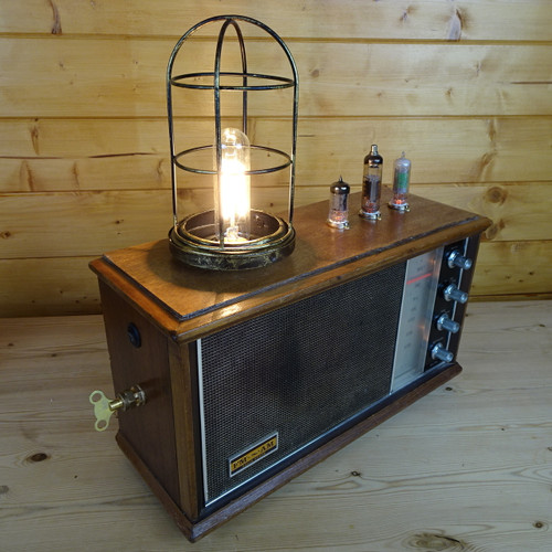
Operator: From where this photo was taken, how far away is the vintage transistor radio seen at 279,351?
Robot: roughly 75.6 cm
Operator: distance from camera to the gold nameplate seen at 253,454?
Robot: roughly 77.4 cm
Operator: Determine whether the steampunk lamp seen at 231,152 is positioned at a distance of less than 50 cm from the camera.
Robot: no
